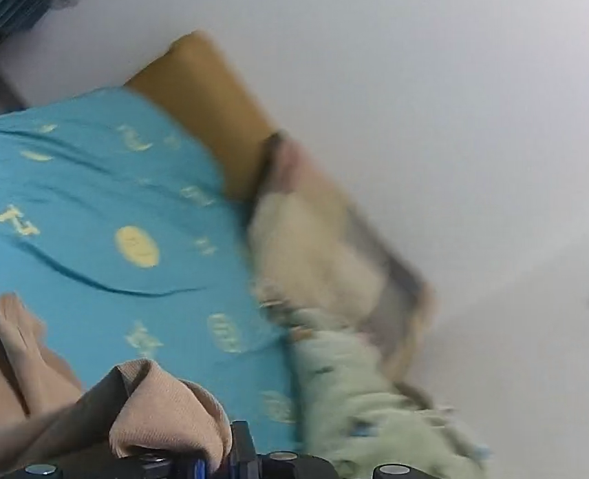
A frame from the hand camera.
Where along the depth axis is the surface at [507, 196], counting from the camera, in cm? Around 143.7 centimetres
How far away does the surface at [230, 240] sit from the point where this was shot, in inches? Around 40.5 inches
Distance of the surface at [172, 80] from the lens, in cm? Around 113.9 centimetres
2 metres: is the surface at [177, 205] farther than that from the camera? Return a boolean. False
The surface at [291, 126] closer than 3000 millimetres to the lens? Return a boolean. True
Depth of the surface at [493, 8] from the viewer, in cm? Around 125.1 centimetres
